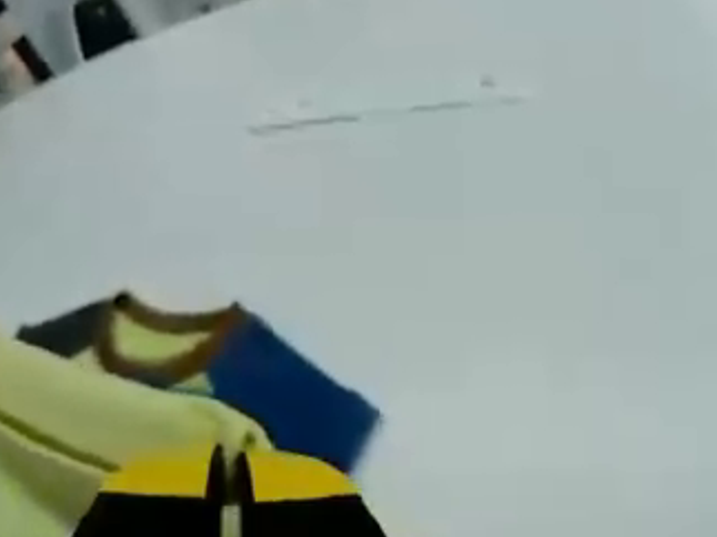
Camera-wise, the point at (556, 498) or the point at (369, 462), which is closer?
point at (556, 498)
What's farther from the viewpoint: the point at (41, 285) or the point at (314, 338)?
point at (41, 285)
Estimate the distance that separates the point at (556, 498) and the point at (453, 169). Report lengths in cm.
24.2
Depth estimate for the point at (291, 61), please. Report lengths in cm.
59.2
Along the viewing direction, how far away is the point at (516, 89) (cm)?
39.5
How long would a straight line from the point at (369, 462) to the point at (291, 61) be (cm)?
53.5
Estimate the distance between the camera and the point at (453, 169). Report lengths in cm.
35.0
